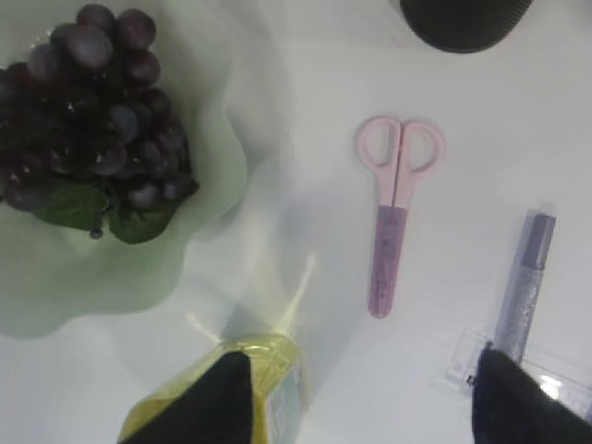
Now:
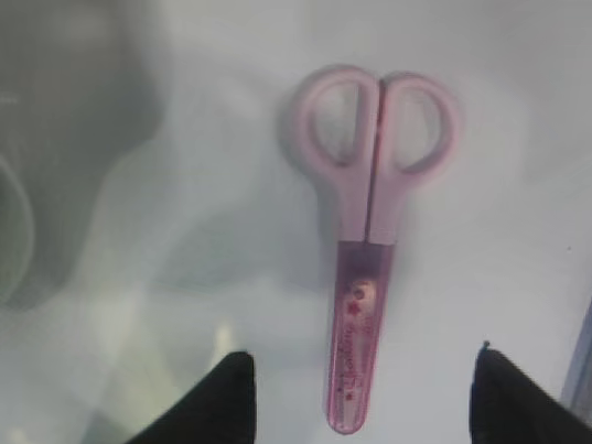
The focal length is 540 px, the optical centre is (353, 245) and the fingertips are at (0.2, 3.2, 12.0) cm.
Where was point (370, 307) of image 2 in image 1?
[394, 242]
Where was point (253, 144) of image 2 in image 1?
[334, 154]
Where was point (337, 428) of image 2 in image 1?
[375, 314]
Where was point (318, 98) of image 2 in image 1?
[368, 131]
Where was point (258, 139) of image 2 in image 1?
[337, 151]
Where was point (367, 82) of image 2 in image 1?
[395, 123]
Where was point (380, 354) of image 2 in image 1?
[400, 269]
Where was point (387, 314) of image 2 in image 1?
[404, 246]
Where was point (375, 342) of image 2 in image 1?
[397, 263]
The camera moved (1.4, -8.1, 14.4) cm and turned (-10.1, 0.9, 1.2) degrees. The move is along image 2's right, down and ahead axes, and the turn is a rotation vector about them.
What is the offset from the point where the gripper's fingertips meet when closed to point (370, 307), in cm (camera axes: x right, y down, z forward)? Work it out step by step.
Same point in image 1: (394, 242)
Lens distortion: small
With the camera's turn undone = (394, 242) rotated by (10.1, -0.9, -1.2) degrees = (385, 145)
Parallax in y = 145 − 307 = -162 px
Pixels from centre = 145 − 245 = -100 px
Depth = (focal length × move down − pixels from centre × move ahead) / parallax = (540 × (-8.1) − (-100) × 14.4) / (-162) = (-4374 − (-1440)) / (-162) = -2934 / (-162) = 18.1 cm
Right of the camera = (x − centre x) × depth / focal length = (370 − 353) × 18.1 / 540 = 0.6 cm
Down from the camera = (y − centre y) × depth / focal length = (307 − 245) × 18.1 / 540 = 2.1 cm
From the fingertips = (right, down, depth) − fingertips = (0.6, 2.1, 18.1) − (0.2, 3.2, 12.0) = (0.4, -1.1, 6.1) cm
Is that point where the fingertips would close? no
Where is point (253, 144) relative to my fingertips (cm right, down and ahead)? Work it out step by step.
Same point in image 1: (334, 154)
Lens distortion: small
With the camera's turn undone = (334, 154) rotated by (10.1, -0.9, -1.2) degrees = (321, 52)
Parallax in y = 52 − 144 = -92 px
Pixels from centre = 52 − 245 = -193 px
Depth = (focal length × move down − pixels from centre × move ahead) / parallax = (540 × (-8.1) − (-193) × 14.4) / (-92) = (-4374 − (-2779.2)) / (-92) = -1594.8 / (-92) = 17.3 cm
Right of the camera = (x − centre x) × depth / focal length = (253 − 353) × 17.3 / 540 = -3.2 cm
Down from the camera = (y − centre y) × depth / focal length = (144 − 245) × 17.3 / 540 = -3.2 cm
From the fingertips = (right, down, depth) − fingertips = (-3.2, -3.2, 17.3) − (0.2, 3.2, 12.0) = (-3.4, -6.4, 5.3) cm
Is that point where the fingertips would close? no
